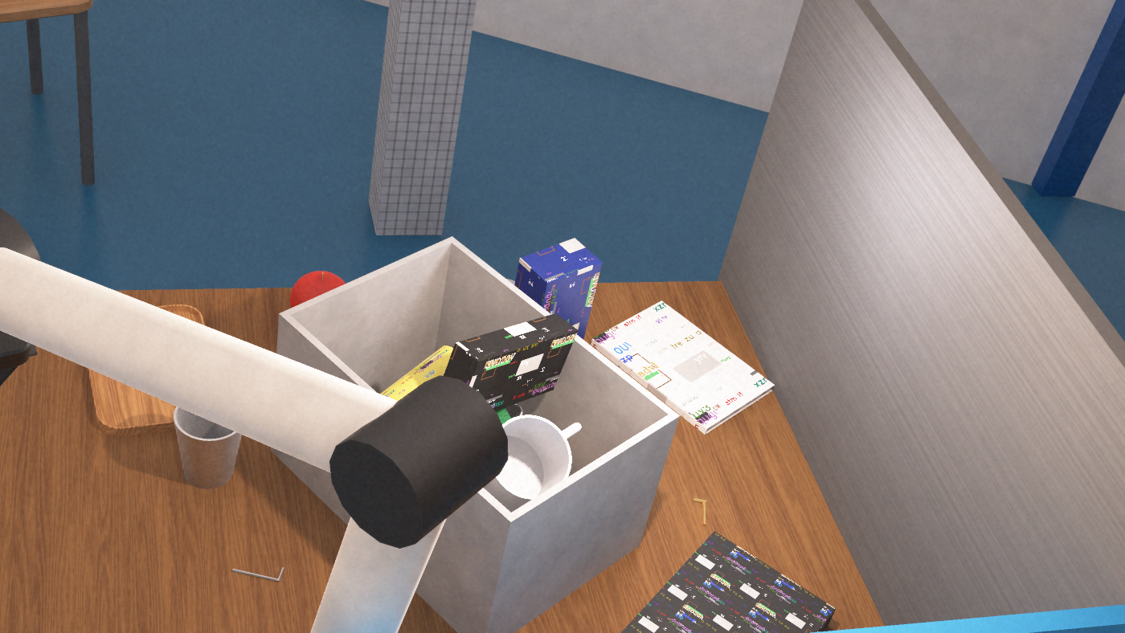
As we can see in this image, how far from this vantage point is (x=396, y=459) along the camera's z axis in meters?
0.989

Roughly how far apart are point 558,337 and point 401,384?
0.184m

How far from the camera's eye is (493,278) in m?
1.748

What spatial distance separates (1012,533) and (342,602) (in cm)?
70.5

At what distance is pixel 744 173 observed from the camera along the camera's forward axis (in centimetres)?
372.2

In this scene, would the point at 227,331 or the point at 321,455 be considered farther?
the point at 227,331

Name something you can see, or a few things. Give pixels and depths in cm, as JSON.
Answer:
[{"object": "book", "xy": [683, 366], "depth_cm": 200.2}, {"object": "mug", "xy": [532, 460], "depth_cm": 161.3}]

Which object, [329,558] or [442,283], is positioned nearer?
[329,558]

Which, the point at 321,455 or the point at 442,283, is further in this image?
the point at 442,283

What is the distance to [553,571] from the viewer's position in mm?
1607

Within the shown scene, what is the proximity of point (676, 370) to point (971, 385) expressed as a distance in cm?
53.4

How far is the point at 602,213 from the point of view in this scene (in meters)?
3.482

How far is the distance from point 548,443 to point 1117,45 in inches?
100.96

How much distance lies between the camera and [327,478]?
1.694 metres

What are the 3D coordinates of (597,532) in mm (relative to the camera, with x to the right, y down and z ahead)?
(39, 242, 1636)

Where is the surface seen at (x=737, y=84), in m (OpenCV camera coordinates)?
(0.472, -0.625, 3.943)

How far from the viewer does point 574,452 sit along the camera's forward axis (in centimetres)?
176.3

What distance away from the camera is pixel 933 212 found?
63.03 inches
